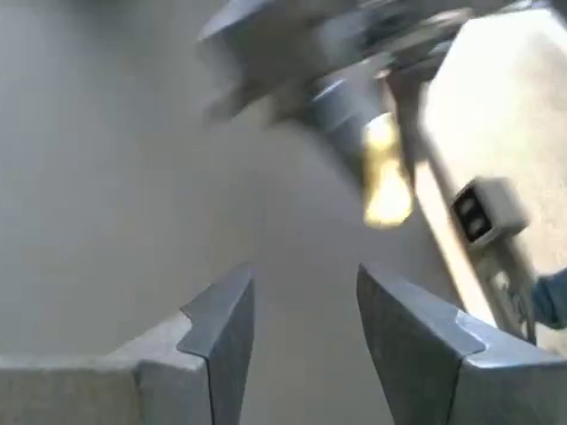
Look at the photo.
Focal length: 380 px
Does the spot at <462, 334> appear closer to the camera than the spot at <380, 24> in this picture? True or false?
True
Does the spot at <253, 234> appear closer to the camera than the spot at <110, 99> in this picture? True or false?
True
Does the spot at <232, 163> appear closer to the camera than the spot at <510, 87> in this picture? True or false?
True
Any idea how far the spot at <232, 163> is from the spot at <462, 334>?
About 302 mm
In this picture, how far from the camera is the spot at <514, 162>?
About 1485 mm
